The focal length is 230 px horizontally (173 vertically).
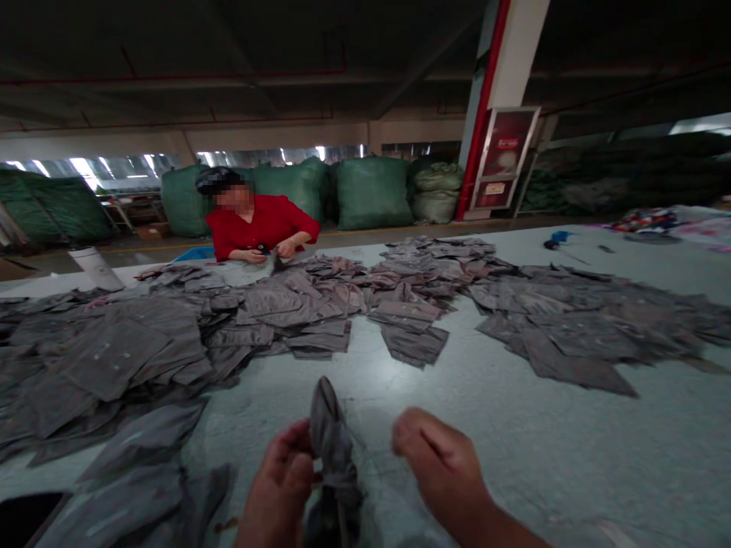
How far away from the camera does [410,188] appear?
22.236ft

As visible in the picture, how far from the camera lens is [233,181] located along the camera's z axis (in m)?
0.990

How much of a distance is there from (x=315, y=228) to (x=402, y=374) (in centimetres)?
97.2

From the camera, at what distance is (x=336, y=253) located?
113.6 centimetres

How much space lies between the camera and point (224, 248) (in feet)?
3.431

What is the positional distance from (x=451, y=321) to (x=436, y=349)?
126mm

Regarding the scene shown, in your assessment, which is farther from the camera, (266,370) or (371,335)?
(371,335)

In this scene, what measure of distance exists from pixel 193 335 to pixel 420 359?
1.440 ft

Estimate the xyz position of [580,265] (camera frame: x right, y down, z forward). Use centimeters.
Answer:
(78.7, -4.4, 93.3)

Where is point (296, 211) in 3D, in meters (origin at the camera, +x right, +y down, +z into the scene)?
(-0.364, -0.435, 1.175)

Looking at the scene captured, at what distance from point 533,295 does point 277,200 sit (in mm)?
1151

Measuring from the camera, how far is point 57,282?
776mm

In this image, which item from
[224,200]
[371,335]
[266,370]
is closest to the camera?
[266,370]

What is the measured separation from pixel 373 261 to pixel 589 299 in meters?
0.672

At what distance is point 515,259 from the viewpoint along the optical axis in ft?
3.147

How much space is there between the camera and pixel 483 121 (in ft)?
12.002

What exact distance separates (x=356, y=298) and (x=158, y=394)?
0.468 meters

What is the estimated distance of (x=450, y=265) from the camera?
77.6 cm

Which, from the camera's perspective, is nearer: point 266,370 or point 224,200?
point 266,370

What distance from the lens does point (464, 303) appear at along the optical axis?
691 mm

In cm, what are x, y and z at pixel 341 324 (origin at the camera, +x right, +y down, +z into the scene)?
(-6.2, 16.3, 57.3)

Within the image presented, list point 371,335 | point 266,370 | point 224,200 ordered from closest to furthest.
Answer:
point 266,370
point 371,335
point 224,200
